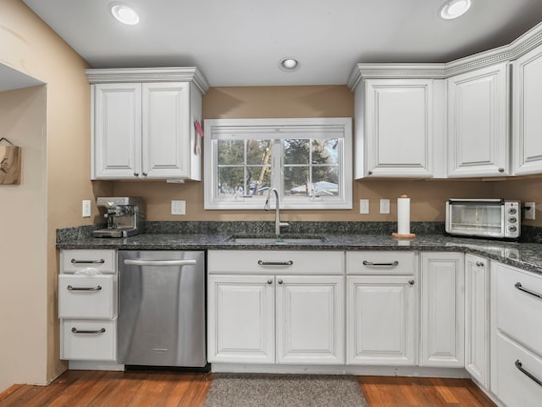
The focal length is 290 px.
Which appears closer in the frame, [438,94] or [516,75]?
[516,75]

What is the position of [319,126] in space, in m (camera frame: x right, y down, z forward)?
(0.43, -0.67, 2.51)

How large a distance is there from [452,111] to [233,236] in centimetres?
193

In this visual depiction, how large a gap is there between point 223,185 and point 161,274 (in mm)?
984

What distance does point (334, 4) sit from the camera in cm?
170

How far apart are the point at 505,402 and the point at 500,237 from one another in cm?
101

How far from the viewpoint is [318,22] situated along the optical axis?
1.83 m

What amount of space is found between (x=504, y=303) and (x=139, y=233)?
2.52 metres

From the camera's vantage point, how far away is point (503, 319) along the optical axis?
1.50 metres

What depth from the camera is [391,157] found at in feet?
6.97

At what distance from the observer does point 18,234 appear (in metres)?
1.86

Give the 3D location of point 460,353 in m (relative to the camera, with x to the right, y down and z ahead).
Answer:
(1.21, 0.95, 1.80)

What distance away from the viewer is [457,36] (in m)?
1.92

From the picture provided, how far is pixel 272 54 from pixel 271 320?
1.88 m

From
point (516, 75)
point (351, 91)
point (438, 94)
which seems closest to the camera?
point (516, 75)

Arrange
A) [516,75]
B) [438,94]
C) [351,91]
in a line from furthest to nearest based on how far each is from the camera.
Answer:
[351,91] → [438,94] → [516,75]

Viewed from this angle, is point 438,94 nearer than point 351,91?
Yes

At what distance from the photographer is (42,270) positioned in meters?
1.86

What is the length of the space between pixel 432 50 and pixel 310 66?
88cm

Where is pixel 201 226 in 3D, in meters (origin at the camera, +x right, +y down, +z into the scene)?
(-0.60, 0.20, 2.53)

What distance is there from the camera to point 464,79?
6.62 ft

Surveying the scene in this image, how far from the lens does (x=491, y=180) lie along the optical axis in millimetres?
2240
